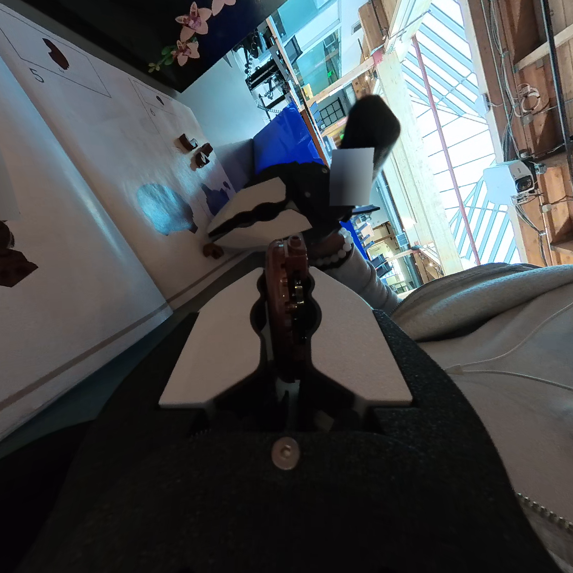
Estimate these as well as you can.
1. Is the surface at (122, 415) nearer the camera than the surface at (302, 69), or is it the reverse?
the surface at (122, 415)
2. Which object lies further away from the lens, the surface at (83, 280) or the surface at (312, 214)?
the surface at (312, 214)
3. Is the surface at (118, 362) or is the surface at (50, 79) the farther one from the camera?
the surface at (50, 79)
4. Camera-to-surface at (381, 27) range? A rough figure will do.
480 cm
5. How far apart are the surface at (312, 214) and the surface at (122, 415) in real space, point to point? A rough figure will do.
22 cm
